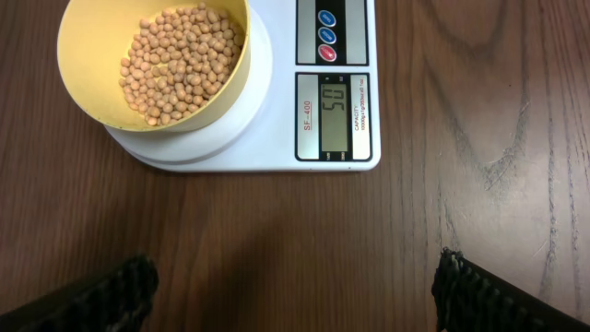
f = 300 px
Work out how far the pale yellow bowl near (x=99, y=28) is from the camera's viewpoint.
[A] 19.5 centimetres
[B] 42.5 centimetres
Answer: A
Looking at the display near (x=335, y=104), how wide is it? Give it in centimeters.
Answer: 1.8 centimetres
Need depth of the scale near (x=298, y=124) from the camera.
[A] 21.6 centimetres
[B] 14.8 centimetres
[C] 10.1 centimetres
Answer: A
